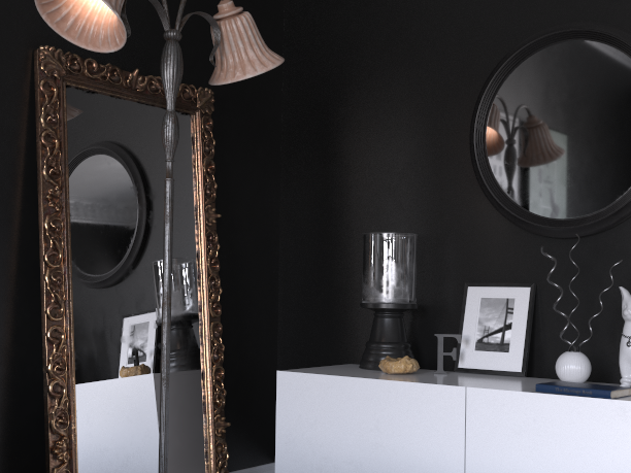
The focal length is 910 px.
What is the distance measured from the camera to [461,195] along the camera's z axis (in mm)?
4235

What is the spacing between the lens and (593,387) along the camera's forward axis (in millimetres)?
3189

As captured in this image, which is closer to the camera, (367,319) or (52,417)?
(52,417)

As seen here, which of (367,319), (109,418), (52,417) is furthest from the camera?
(367,319)

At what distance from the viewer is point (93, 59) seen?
3.85m

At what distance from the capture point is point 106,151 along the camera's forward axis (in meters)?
3.87

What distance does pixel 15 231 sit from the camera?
11.7ft

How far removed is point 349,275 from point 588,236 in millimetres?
1240

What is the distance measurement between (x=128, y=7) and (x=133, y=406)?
1.74m

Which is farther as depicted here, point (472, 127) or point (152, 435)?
point (472, 127)

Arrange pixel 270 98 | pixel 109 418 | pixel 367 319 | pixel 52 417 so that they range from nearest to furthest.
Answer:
pixel 52 417 → pixel 109 418 → pixel 367 319 → pixel 270 98

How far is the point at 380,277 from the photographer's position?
4.12 metres

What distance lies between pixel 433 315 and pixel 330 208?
808mm

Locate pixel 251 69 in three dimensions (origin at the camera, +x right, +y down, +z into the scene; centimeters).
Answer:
(-25, -64, 356)

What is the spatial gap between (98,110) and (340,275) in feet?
4.84

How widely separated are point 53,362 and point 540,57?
2.41 metres

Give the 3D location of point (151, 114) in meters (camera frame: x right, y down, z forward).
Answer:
(-0.73, -0.54, 4.10)

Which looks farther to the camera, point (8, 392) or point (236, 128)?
point (236, 128)

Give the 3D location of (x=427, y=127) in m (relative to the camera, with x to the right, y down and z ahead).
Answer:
(0.53, -0.52, 4.37)

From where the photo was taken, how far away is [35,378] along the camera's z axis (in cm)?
362

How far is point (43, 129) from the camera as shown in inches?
143

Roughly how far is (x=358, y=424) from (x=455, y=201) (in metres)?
1.17

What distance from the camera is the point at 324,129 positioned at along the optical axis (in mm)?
4734
